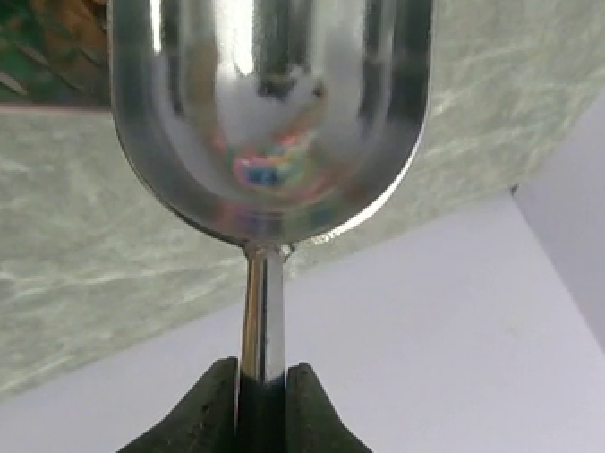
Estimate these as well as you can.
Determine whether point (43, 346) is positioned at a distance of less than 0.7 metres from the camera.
Yes
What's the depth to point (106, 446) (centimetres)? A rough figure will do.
Estimated at 55 centimetres.
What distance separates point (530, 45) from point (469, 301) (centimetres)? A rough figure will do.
I'd say 28 centimetres.
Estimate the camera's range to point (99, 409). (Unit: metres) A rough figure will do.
Somewhere near 0.56 metres.
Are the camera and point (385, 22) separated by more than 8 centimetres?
Yes
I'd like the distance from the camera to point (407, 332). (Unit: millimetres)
Looks like 590 millimetres.
